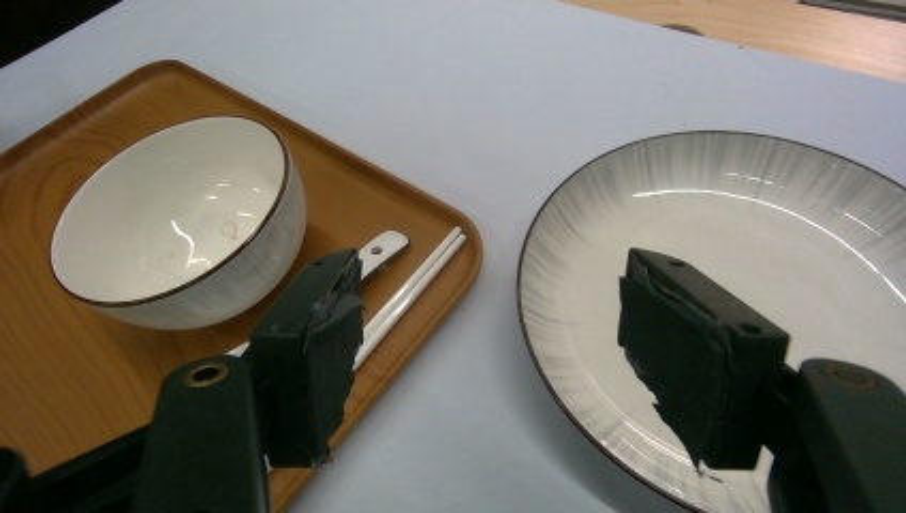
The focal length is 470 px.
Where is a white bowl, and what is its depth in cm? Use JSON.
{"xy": [180, 227], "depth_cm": 26.1}
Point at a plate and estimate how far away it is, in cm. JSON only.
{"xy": [751, 204], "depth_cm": 23.3}
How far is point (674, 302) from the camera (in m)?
0.082
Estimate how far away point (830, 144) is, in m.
0.260
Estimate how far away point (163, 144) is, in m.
0.249
